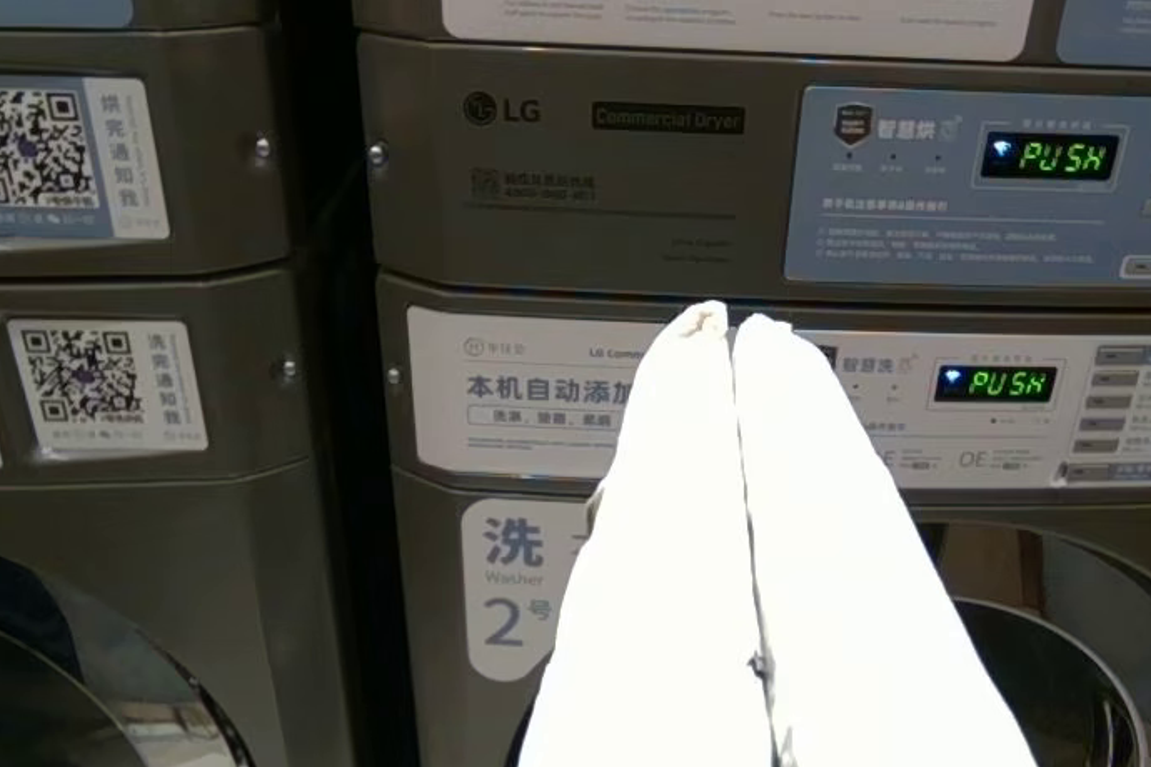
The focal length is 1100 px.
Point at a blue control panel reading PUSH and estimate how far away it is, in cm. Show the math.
Location: (966, 190)
Edges: (1058, 285), (1064, 95)
Size in the image = √((1064 - 1058)² + (285 - 95)²) = 190 px
True size ≈ 10.3 cm
Distance = focal length × true size / size in the image = 1100 × 10.3 / 190 = 59.6 cm
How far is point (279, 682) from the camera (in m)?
0.767
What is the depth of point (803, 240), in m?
0.584
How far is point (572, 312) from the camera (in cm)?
60.7
